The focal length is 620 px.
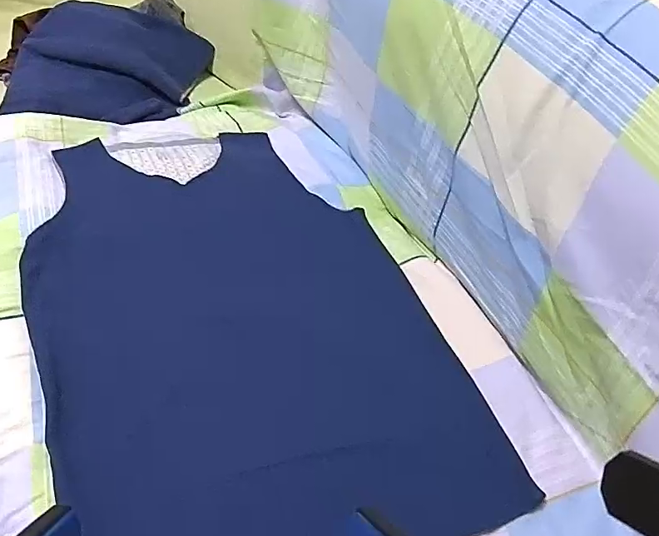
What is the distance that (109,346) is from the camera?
0.591m

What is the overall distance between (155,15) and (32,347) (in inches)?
34.46

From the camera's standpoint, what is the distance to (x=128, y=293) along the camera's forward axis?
0.651 m

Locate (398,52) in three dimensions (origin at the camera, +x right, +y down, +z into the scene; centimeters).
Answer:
(9.5, -27.6, 76.1)

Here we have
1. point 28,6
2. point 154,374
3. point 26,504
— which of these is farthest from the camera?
point 28,6

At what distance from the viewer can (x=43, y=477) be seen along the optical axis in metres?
0.469

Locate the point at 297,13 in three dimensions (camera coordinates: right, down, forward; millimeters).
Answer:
(-37, -408, 934)

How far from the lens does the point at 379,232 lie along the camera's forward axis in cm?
83.7

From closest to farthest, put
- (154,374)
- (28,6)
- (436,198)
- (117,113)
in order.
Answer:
(154,374)
(436,198)
(117,113)
(28,6)

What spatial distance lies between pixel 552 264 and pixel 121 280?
1.518 ft

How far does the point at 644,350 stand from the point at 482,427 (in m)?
0.193

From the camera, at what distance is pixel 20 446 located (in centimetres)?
48.6

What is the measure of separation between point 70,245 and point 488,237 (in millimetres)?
483

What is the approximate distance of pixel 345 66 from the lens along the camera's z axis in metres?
0.889

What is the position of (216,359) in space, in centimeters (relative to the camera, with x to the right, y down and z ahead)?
(-11.4, 9.2, 61.4)

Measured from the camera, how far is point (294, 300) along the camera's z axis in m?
0.704

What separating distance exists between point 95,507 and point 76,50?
891 millimetres

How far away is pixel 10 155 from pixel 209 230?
1.050 ft

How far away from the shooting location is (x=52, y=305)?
1.997 ft

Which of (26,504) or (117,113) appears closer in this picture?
(26,504)

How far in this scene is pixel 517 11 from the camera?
2.028 ft

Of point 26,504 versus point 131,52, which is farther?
point 131,52

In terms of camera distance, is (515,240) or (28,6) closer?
(515,240)
